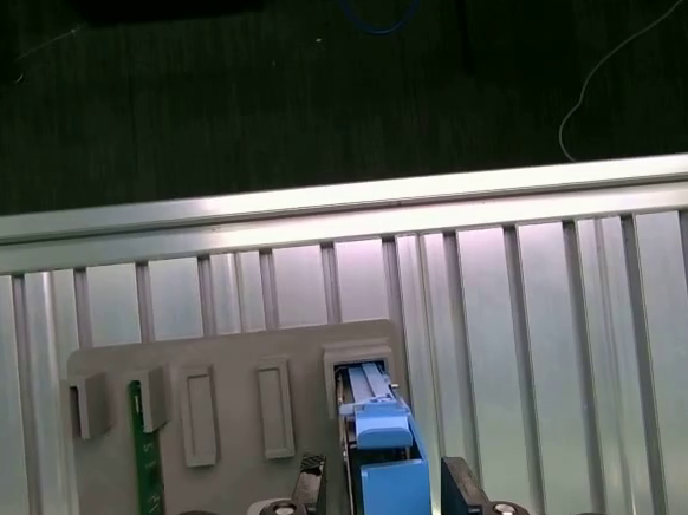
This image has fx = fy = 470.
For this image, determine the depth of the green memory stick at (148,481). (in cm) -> 26.8 centimetres
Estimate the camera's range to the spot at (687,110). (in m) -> 1.136 metres
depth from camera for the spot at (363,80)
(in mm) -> 1127 millimetres
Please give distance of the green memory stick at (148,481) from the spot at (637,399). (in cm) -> 31.1 centimetres
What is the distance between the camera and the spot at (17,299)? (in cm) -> 29.8 centimetres
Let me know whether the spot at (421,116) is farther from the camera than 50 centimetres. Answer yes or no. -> yes
